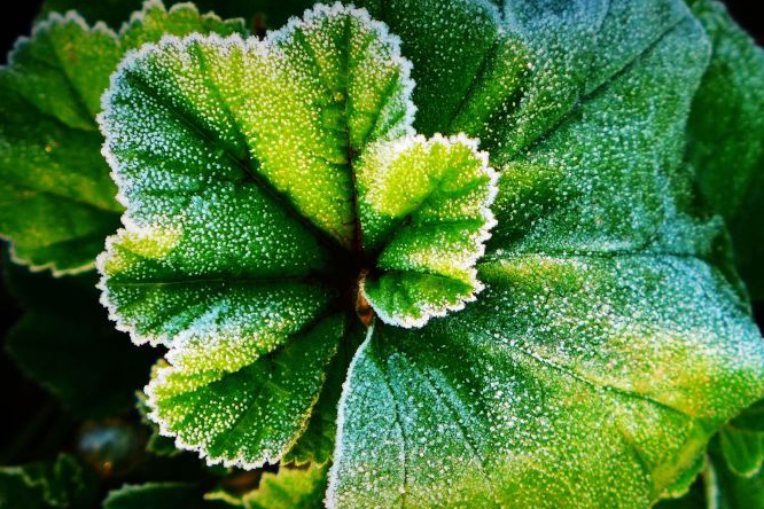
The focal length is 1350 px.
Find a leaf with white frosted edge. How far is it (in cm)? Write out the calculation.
Position in the image: (247, 217)
Edges: (204, 456), (278, 30)
Span in pixels = sqrt((278 - 204)**2 + (456 - 30)**2) = 432 px
Physical span ~ 3.9 cm
Depth = focal length * physical span / span in pixels = 1350 * 3.9 / 432 = 12.2 cm
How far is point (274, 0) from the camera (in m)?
0.162
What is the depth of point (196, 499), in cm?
16.2
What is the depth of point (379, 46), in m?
0.120
